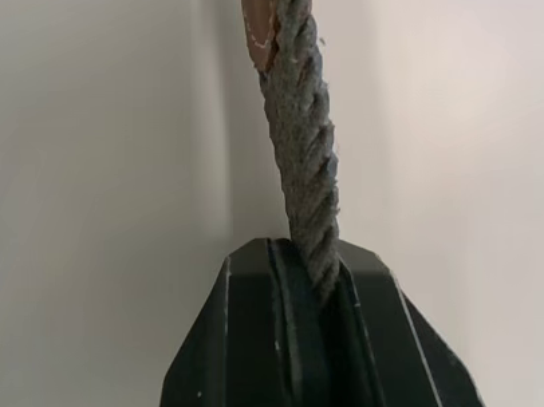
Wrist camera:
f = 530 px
Which lies at a shorter distance from the camera: the spot at pixel [308, 311] or the spot at pixel [398, 110]?
[A] the spot at pixel [398, 110]
[B] the spot at pixel [308, 311]
B
Of the two, the spot at pixel [197, 121] and the spot at pixel [420, 324], which one is farther back?
[A] the spot at pixel [420, 324]
[B] the spot at pixel [197, 121]
B
Can you tell how far the spot at pixel [312, 356] is from the camera?
[A] 0.062 metres
[B] 0.042 metres
A
distance from the spot at pixel [197, 121] to the spot at pixel [420, 324]?
[A] 0.272 metres
[B] 0.531 metres
[C] 0.071 metres
[D] 0.139 metres
C
What's the distance to the spot at pixel [204, 312] from the camera position?
[A] 0.067 metres
[B] 0.139 metres
[C] 0.290 metres
[D] 0.032 metres
A
What's the distance to the spot at pixel [406, 78] from the camera position?
[A] 0.125 metres
[B] 0.191 metres
A
Let me check the distance from the spot at pixel [398, 110] to the spot at pixel [308, 311].
[A] 0.116 metres
[B] 0.071 metres
[C] 0.190 metres
B
need distance the spot at pixel [204, 312] to the spot at pixel [406, 78]
[A] 0.083 metres
[B] 0.386 metres
[C] 0.179 metres
A
